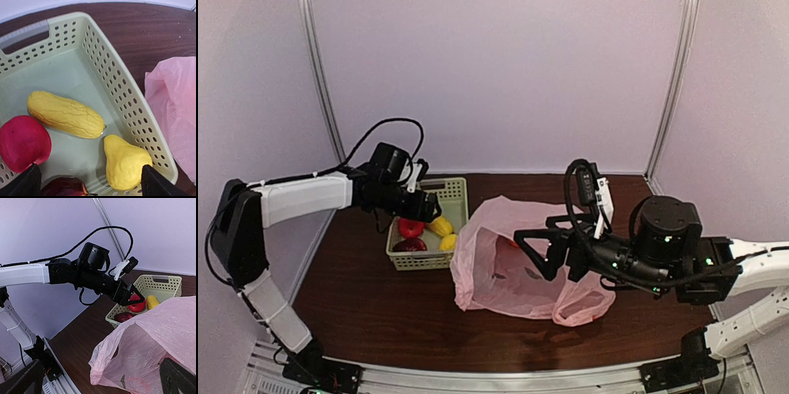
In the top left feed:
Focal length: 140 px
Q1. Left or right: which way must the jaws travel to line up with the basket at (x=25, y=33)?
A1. left

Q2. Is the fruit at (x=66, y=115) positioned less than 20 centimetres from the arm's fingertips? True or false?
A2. true

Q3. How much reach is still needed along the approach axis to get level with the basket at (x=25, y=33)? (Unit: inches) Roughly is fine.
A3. about 5 inches

